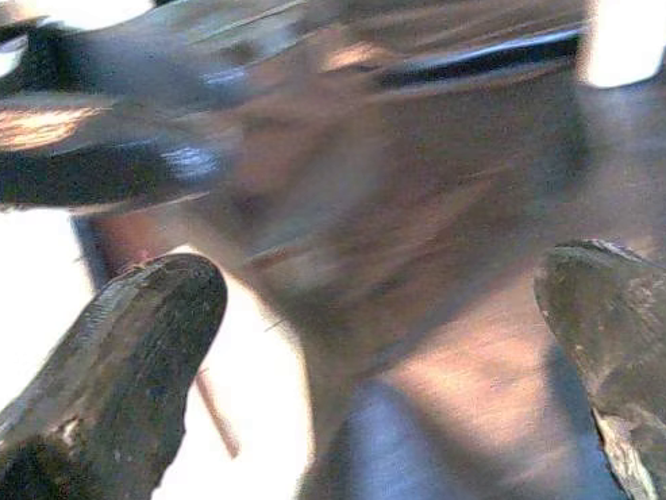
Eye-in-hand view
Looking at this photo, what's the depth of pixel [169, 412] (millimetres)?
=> 76 millimetres.
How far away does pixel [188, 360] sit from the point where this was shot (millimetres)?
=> 83 millimetres.
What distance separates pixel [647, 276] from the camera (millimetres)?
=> 75 millimetres.
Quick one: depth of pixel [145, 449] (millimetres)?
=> 70 millimetres.
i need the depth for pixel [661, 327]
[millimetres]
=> 68 millimetres.
